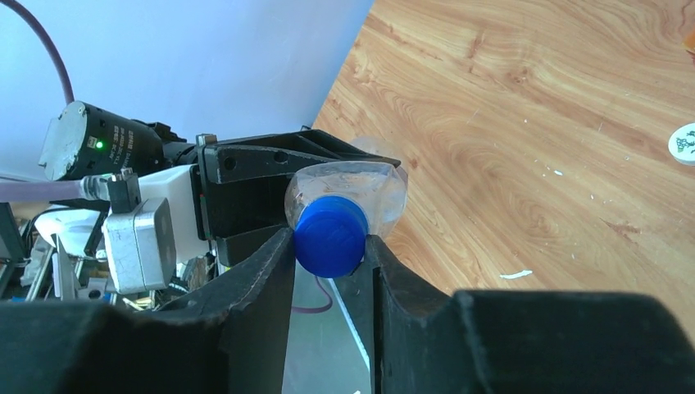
After rotating the picture a whole turn, is the white cap located at (679, 151) on the right or left of the blue cap located at (331, 230)? -> right
If paper is unrolled rightward across the image from beyond both, which of the blue cap located at (331, 230) or the white cap located at (679, 151) vanishes under it second? -> the white cap
